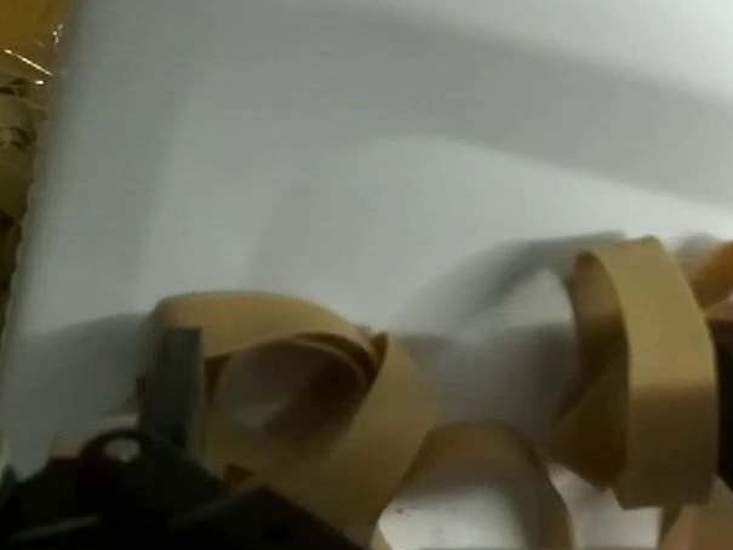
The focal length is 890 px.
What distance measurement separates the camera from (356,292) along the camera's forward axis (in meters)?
0.170

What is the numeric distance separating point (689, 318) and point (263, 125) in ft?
0.259

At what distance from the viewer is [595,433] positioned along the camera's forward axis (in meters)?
0.158

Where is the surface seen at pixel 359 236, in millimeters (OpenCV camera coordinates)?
(-2, -7, 167)

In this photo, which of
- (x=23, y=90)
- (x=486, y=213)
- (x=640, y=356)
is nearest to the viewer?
(x=640, y=356)

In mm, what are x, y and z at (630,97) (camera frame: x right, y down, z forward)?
(46, -31, 159)

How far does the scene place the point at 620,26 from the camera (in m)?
0.155

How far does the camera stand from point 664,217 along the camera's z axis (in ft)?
0.546

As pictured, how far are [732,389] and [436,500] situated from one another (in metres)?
0.061

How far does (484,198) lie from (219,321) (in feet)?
0.175

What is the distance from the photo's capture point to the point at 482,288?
0.562 feet

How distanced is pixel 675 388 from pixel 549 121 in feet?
0.166

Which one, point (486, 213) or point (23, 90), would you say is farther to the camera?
point (23, 90)

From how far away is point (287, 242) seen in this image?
6.55 inches

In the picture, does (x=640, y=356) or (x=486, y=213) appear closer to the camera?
(x=640, y=356)

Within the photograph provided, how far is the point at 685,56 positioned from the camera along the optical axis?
0.513ft

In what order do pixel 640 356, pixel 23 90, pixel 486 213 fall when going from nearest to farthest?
pixel 640 356
pixel 486 213
pixel 23 90

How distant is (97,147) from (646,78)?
0.097 m

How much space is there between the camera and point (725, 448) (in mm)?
148

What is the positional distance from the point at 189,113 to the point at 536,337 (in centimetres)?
7.8

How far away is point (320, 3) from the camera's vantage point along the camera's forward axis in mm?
152

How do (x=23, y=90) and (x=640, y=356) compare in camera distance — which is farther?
(x=23, y=90)

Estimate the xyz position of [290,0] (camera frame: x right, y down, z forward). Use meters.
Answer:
(-0.013, -0.047, 0.152)
